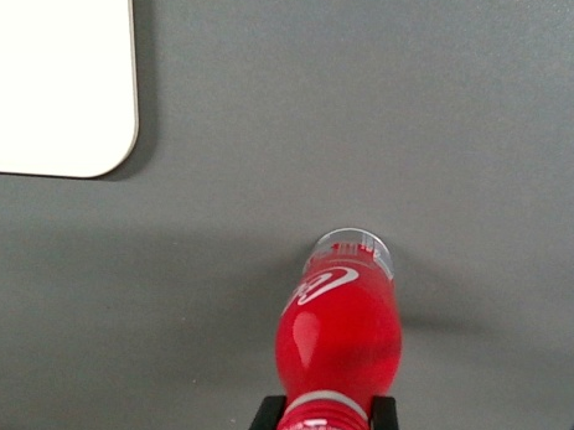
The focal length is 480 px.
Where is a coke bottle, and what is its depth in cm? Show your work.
Position in the image: (336, 321)
Opposite edges: (278, 374), (395, 377)
Span in pixels = √((395 - 278)² + (377 - 374)²) = 117 px
Actual span ≈ 4.4 cm
Depth = focal length × actual span / span in pixels = 480 × 4.4 / 117 = 18.1 cm
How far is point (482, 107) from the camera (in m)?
0.27
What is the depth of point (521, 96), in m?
0.27
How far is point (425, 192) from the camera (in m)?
0.28
